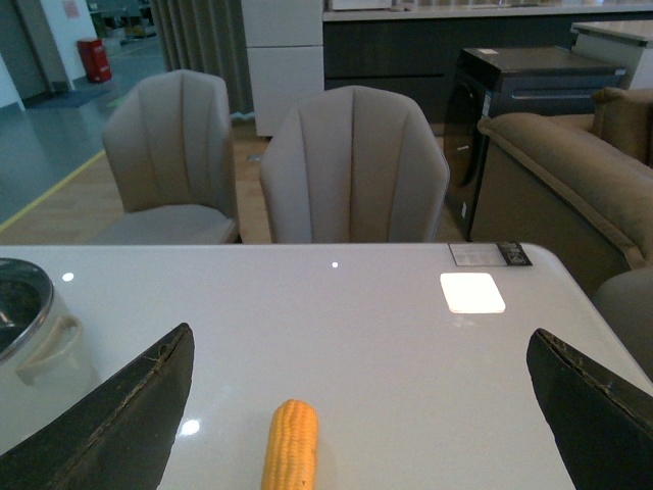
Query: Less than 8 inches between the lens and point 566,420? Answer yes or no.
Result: Yes.
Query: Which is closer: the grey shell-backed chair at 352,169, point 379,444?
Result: Point 379,444.
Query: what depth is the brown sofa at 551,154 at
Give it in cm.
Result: 124.5 centimeters.
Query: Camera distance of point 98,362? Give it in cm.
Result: 53.2 centimeters.
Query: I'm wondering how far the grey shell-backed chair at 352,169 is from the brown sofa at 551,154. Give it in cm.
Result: 65.0 centimeters.
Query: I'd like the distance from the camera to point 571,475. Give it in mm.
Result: 86 millimeters.
